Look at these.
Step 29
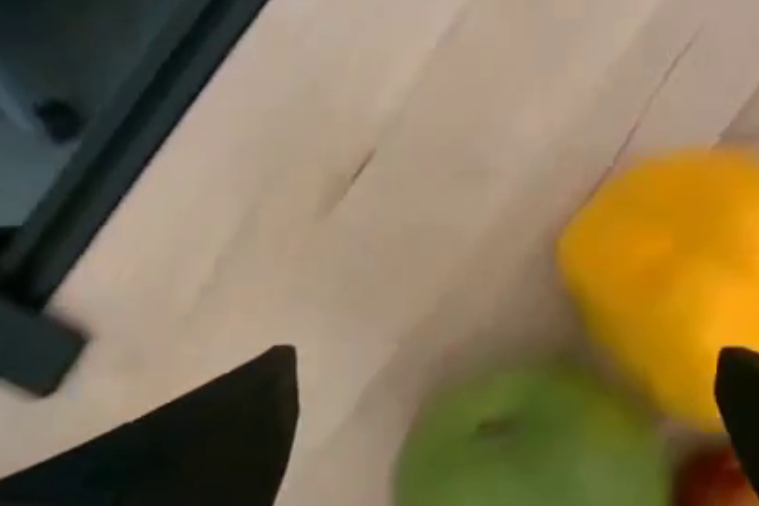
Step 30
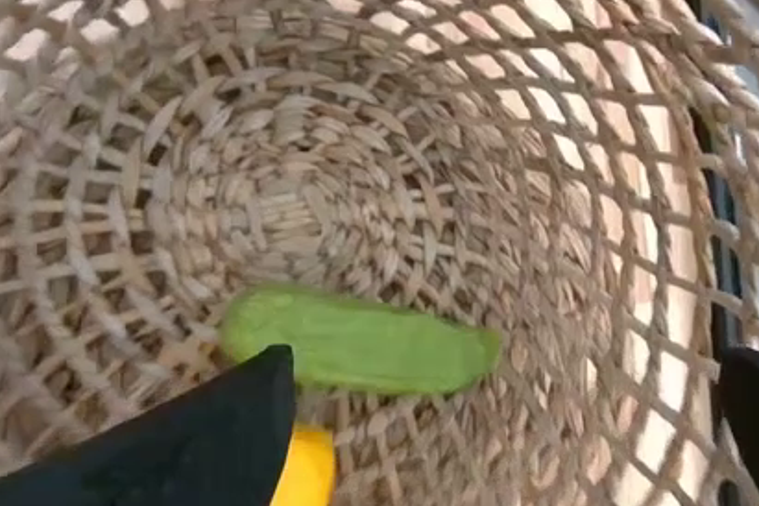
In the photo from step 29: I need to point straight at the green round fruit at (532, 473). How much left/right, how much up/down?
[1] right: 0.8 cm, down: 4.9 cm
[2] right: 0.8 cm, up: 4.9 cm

1

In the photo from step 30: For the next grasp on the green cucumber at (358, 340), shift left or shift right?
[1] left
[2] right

1

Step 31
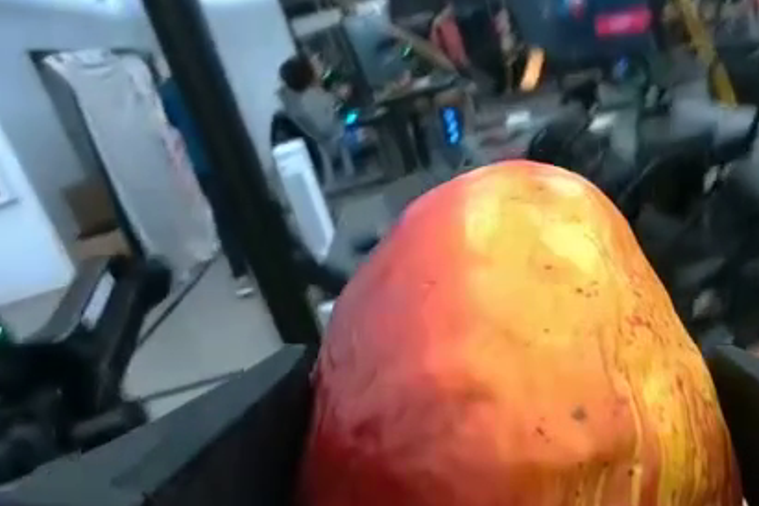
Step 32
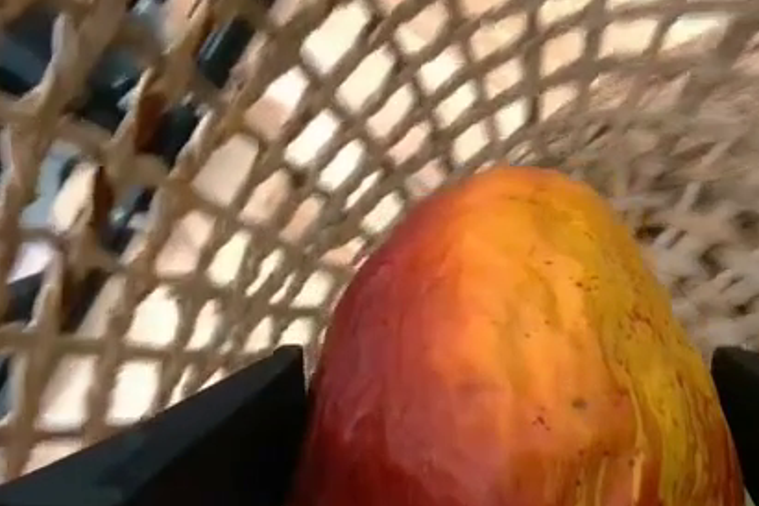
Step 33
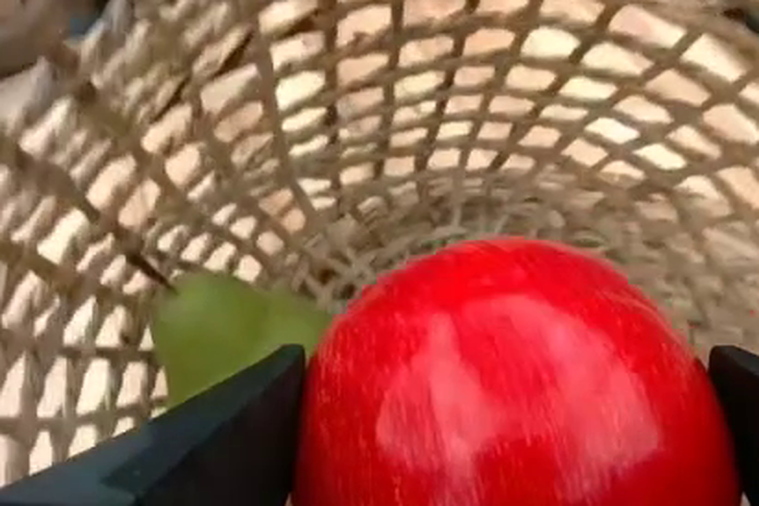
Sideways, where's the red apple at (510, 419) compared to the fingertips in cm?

Left: 0.4 cm.

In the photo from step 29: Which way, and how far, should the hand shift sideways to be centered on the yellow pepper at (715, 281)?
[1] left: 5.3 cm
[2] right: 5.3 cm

2

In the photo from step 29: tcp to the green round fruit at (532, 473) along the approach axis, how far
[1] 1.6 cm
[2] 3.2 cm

2

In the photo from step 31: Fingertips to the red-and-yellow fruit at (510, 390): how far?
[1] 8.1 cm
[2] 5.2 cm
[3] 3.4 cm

3

